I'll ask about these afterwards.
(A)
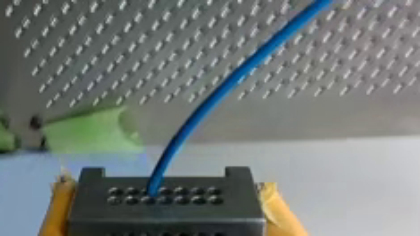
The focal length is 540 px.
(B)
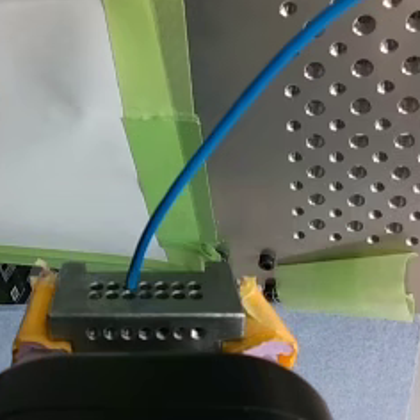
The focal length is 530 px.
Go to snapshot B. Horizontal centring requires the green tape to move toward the left.
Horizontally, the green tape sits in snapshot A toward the left.
